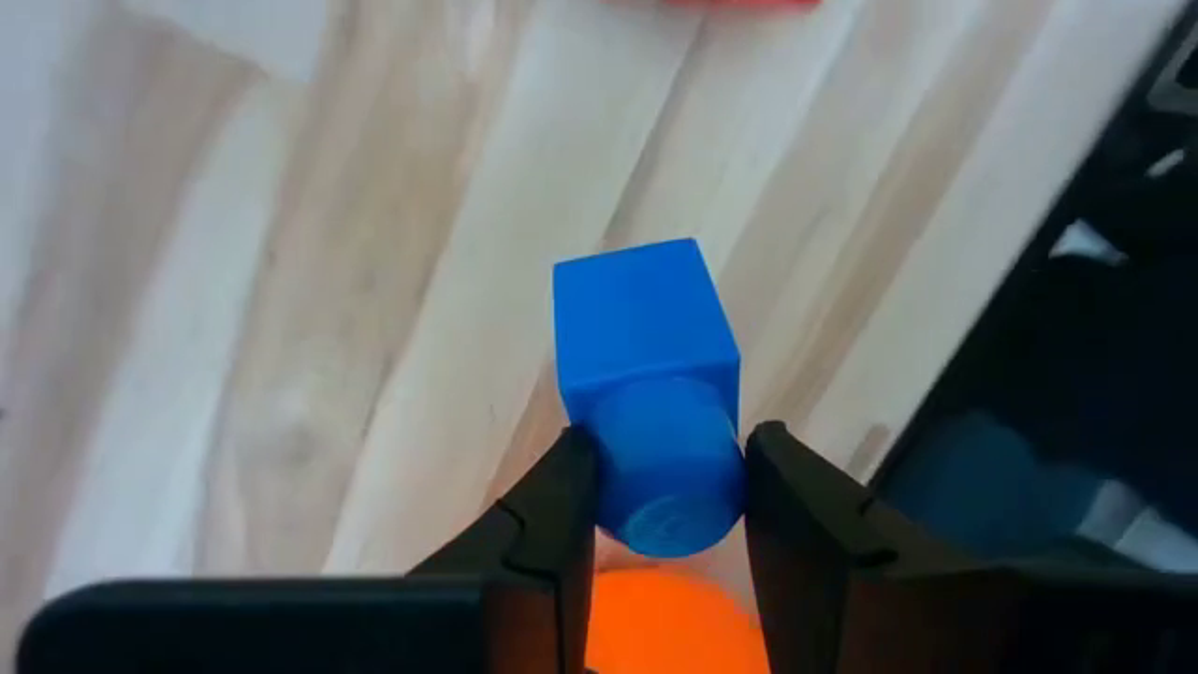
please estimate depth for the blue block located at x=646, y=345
10 centimeters

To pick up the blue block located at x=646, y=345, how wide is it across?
3 centimeters

